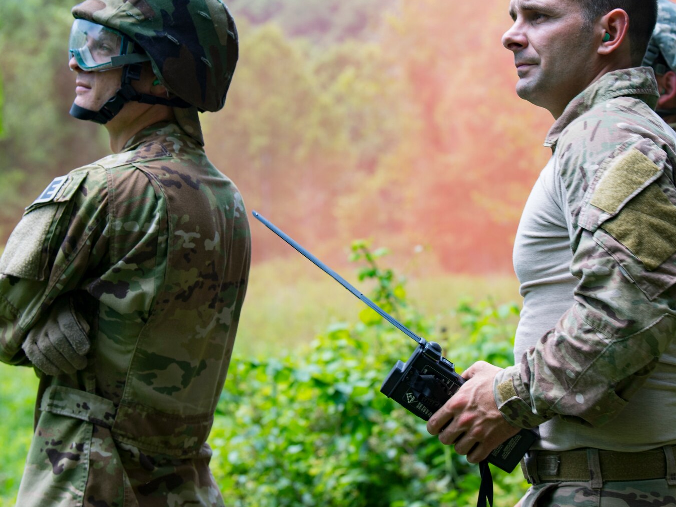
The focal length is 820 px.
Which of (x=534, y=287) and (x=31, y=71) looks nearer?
(x=534, y=287)

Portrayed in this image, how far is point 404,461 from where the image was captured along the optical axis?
3.58 meters

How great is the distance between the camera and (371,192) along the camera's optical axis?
11.9 metres

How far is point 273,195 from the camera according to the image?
12.9 meters

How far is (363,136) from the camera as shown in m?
12.8

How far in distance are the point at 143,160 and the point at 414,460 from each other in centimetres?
204

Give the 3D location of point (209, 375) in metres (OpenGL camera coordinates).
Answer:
(-0.33, -0.31, -2.16)

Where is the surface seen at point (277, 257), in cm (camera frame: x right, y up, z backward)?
(-85, -5, -1175)

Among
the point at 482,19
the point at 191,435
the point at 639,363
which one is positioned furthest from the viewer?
the point at 482,19

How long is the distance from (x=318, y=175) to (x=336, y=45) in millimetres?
2362

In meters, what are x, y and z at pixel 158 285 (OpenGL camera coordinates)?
(-0.43, -0.07, -1.99)

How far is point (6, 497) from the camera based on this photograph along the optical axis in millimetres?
4966

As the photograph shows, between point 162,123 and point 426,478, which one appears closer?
point 162,123

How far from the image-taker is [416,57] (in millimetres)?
11571

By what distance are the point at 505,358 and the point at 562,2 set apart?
1.91m

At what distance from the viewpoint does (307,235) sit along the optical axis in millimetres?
12326

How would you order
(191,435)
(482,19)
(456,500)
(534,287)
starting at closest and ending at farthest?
(534,287), (191,435), (456,500), (482,19)

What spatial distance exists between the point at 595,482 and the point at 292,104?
12006 millimetres

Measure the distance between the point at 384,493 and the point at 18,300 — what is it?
2039mm

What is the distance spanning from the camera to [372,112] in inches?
493

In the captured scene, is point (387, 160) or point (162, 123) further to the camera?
point (387, 160)

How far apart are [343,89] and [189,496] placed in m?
11.2

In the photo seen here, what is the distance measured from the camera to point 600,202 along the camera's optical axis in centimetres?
144
